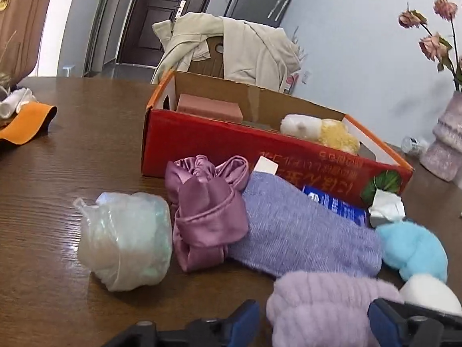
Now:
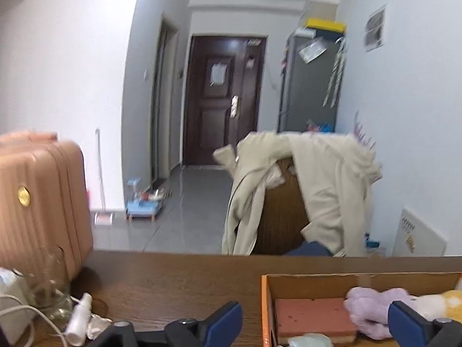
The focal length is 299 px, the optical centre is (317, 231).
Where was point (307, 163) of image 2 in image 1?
[235, 44]
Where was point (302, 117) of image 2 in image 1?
hidden
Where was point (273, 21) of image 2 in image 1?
out of view
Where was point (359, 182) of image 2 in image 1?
[278, 68]
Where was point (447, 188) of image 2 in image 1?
[362, 96]
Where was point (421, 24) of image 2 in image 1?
out of view
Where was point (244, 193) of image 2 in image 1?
[171, 61]
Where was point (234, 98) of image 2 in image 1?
[182, 2]
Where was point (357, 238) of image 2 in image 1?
hidden
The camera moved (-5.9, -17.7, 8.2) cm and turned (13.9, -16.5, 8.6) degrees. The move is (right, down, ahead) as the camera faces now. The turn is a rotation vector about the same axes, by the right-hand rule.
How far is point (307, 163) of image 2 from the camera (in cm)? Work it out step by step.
Same point in image 1: (235, 44)
Lens distortion: too large to triangulate
Depth ≈ 104.5 cm
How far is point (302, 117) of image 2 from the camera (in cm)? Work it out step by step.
Same point in image 1: hidden, so can't triangulate
Depth ≈ 282.7 cm
